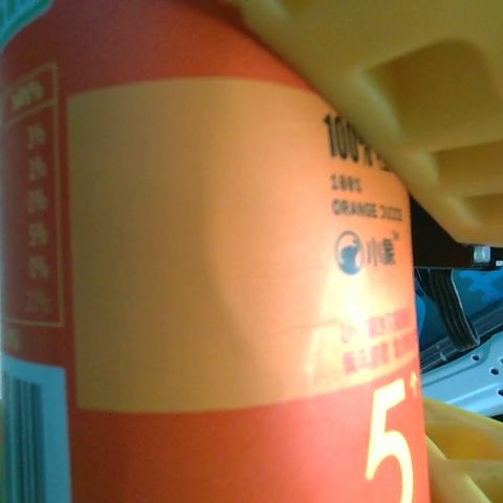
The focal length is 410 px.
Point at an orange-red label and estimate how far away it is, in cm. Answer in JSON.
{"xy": [208, 236], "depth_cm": 4.3}
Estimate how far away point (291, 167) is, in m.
0.046
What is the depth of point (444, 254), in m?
0.088
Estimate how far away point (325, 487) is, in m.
0.042
